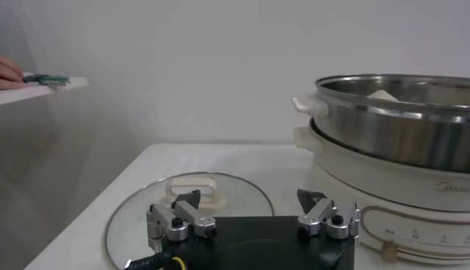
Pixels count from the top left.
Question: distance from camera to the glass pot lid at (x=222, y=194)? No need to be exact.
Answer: Close to 43 centimetres.

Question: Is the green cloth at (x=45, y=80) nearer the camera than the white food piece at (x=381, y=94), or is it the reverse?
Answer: The nearer one is the white food piece.

